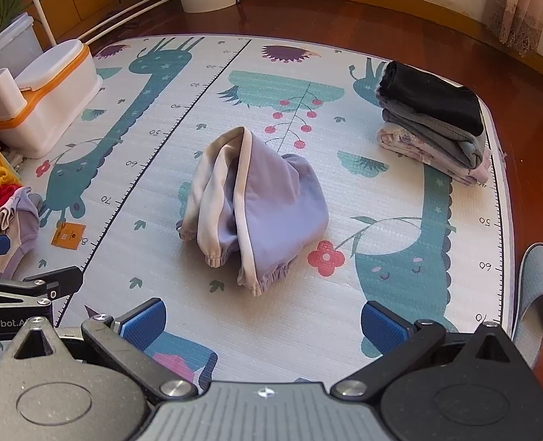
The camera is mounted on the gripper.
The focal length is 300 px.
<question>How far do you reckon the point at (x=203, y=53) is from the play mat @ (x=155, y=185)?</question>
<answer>56.0 centimeters.</answer>
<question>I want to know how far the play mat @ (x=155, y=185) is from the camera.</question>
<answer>57.9 centimeters.</answer>
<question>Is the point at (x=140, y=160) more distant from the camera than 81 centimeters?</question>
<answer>No.</answer>
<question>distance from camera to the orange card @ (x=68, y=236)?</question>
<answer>52.8 centimeters.</answer>
